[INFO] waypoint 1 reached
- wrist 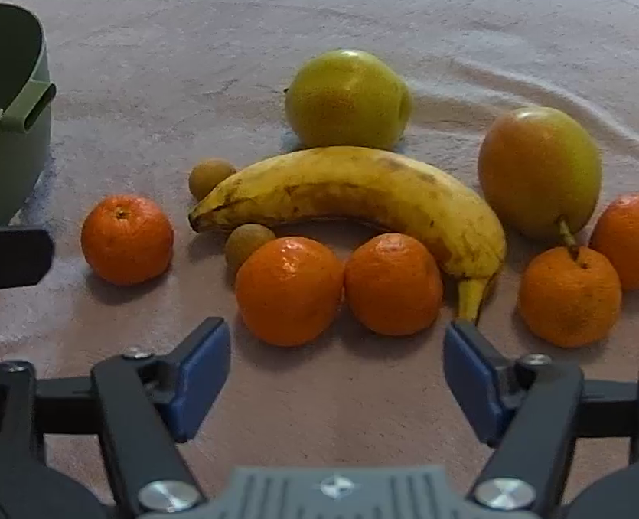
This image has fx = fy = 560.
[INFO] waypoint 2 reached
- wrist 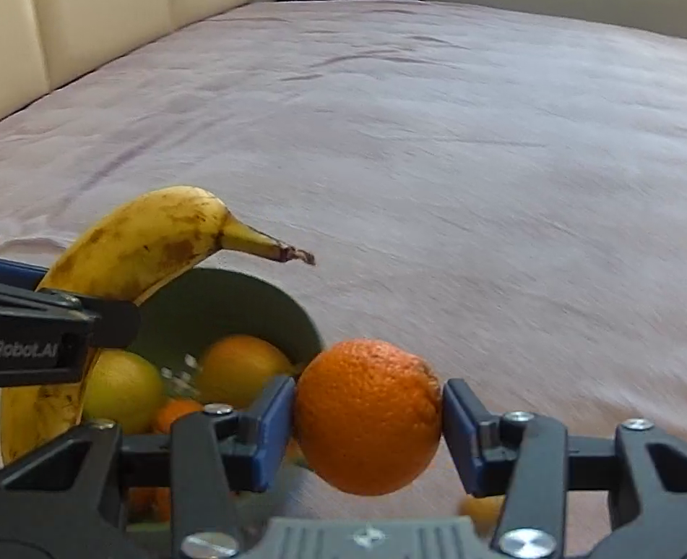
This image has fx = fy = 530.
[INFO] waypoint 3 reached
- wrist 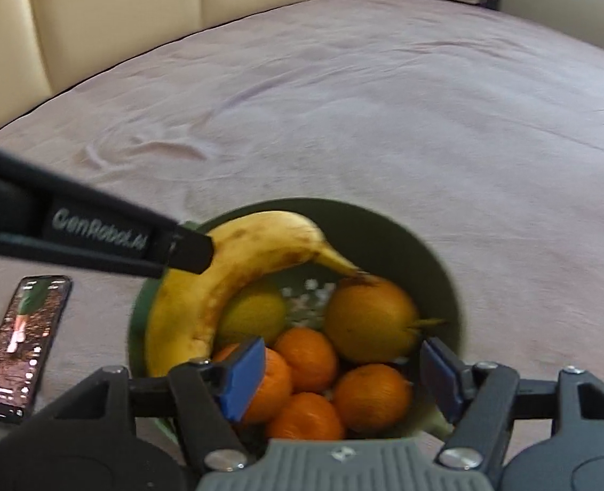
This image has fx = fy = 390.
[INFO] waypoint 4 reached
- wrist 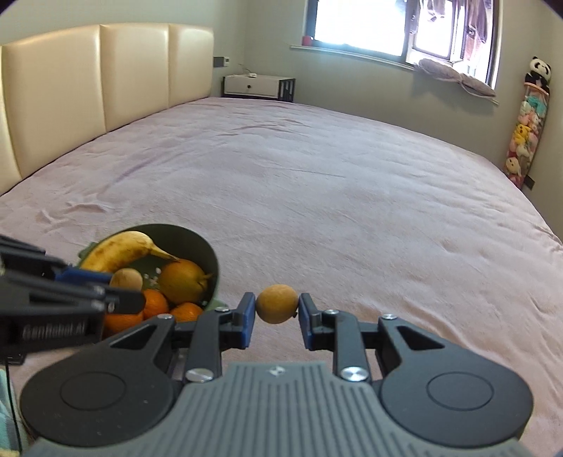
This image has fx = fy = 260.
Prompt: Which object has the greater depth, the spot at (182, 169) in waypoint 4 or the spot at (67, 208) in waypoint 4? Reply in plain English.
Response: The spot at (182, 169) in waypoint 4 is further.

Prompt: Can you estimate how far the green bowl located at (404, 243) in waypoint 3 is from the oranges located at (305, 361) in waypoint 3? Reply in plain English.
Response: 0.100 meters or so.

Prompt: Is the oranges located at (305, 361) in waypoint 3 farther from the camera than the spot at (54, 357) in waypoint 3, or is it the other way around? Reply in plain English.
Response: The farther one is the spot at (54, 357) in waypoint 3.

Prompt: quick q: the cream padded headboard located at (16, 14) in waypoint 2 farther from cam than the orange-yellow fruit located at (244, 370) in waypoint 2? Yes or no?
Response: yes

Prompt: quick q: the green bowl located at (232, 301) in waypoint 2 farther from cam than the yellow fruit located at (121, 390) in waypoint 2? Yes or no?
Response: yes

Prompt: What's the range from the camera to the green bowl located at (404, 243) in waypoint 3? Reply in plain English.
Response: It's about 0.259 meters away.

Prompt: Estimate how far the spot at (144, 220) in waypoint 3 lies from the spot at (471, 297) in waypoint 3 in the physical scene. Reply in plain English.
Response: It's about 0.282 meters.

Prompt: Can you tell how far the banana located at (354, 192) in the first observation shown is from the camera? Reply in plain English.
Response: Approximately 0.272 meters.

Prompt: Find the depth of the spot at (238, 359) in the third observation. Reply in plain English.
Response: About 0.109 meters from the camera.

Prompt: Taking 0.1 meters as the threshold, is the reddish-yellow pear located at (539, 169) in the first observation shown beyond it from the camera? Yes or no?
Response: yes

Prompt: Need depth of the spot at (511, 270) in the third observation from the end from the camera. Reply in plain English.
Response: Estimated at 0.463 meters.

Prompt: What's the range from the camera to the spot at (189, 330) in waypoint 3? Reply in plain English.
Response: 0.206 meters.

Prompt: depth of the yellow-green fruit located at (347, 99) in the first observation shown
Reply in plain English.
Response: I'd estimate 0.295 meters.

